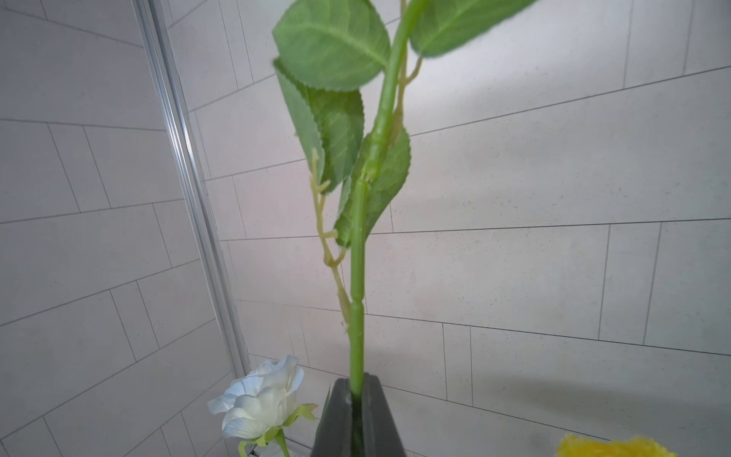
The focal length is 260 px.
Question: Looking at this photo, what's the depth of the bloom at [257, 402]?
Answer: 20.1cm

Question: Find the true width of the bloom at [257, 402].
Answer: 4.7cm

